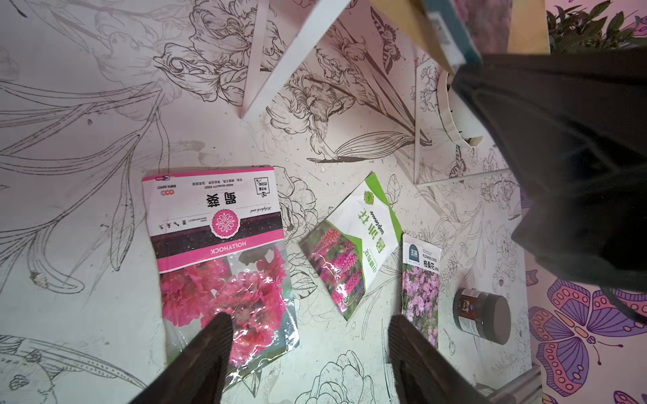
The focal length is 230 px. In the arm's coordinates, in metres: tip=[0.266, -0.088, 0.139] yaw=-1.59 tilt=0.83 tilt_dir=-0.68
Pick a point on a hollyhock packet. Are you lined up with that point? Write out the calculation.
Hollyhock packet: at (217, 251)
Spot straight below the gripper: (233, 279)
Error right in the picture ≈ -0.014 m
Error up in the picture ≈ 0.023 m
Picture right, in the arm's axes = (cos(yaw), sin(yaw)) = (cos(-1.59), sin(-1.59)) = (-0.019, -1.000)
Picture up, in the arm's axes = (-sin(yaw), cos(yaw)) = (1.000, -0.019)
Move = error right · picture right + error up · picture up = -0.014 · (-0.019, -1.000) + 0.023 · (1.000, -0.019) = (0.023, 0.014) m
Goal = tip + move = (0.266, -0.088) + (0.023, 0.014) = (0.289, -0.074) m
Length of the move = √(0.023² + 0.014²) = 0.027 m
Lined up (within 0.02 m)? 0.027 ≥ 0.02, so no
